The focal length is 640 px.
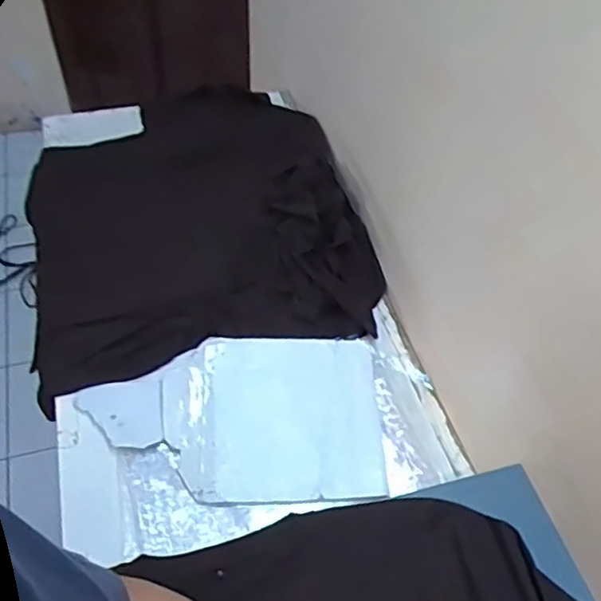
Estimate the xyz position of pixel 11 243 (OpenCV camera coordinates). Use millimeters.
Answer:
(-1010, -199, 2236)

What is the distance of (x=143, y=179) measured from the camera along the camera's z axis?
4.306ft

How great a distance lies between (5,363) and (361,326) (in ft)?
4.449

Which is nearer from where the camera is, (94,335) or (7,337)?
(94,335)

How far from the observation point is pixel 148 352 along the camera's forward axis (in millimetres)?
1001

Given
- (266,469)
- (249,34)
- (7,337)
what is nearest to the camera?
(266,469)

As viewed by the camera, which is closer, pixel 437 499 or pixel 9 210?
pixel 437 499

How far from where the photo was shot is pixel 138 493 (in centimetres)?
84.8

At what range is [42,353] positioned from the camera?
106.6 cm

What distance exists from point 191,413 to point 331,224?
1.314 feet

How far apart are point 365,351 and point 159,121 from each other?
2.363 feet

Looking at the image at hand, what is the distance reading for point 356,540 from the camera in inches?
27.60

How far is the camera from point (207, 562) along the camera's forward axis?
0.676 metres

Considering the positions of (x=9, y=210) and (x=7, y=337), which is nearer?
(x=7, y=337)

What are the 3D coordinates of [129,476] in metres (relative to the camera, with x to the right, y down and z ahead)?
(-0.231, 0.238, 0.865)

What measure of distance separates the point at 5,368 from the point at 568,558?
173.9 cm

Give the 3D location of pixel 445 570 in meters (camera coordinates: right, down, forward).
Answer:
(0.156, 0.290, 0.688)

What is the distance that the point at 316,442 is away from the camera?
36.42 inches

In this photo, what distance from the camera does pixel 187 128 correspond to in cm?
137.1

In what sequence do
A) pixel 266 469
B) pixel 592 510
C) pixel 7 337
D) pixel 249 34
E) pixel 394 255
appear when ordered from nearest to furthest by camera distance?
1. pixel 592 510
2. pixel 266 469
3. pixel 394 255
4. pixel 7 337
5. pixel 249 34

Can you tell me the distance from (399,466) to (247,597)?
0.335 m

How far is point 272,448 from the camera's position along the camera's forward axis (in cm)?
91.3

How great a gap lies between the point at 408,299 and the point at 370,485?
448 mm
